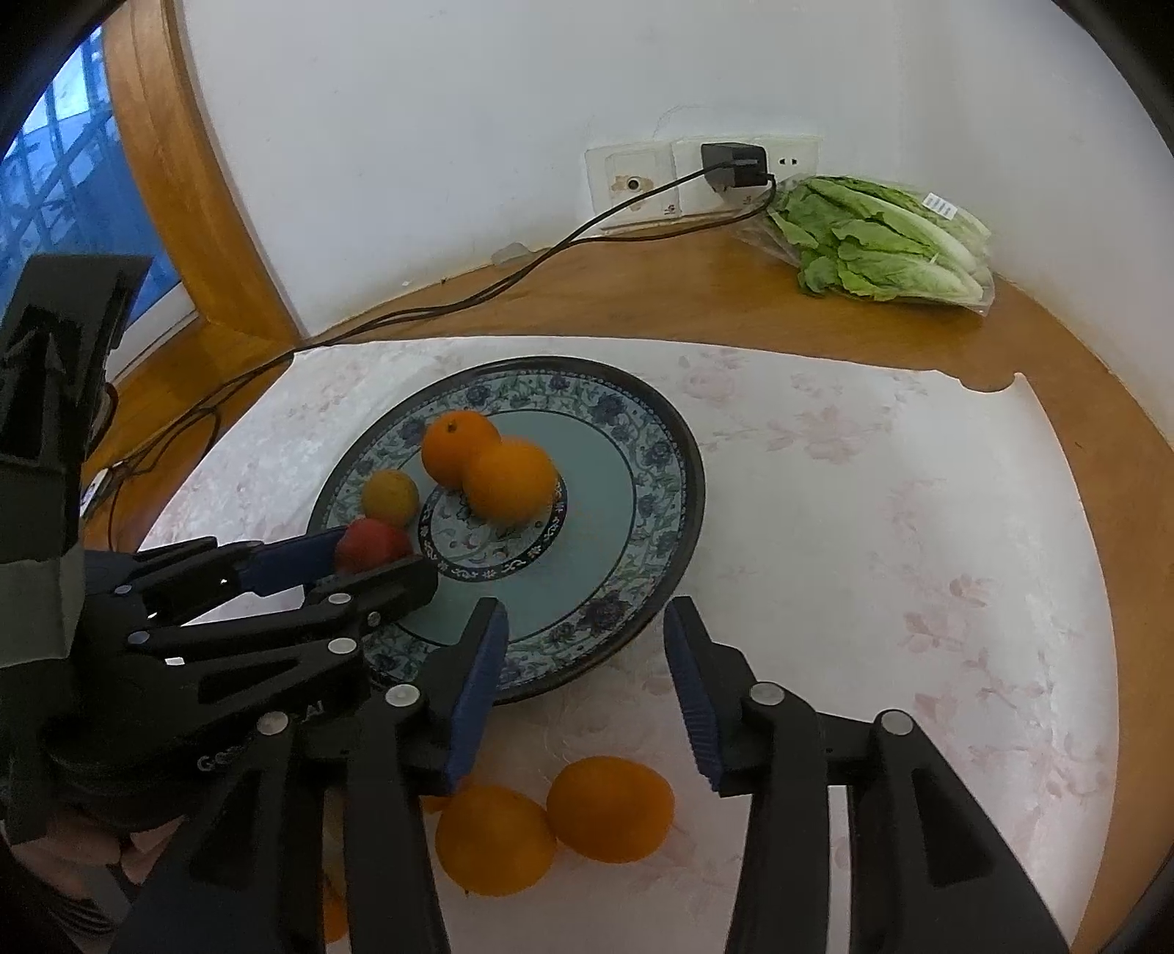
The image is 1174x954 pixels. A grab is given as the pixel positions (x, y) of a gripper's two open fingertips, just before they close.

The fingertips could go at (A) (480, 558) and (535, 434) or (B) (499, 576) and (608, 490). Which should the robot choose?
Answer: A

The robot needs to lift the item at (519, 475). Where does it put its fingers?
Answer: [[423, 531], [552, 436]]

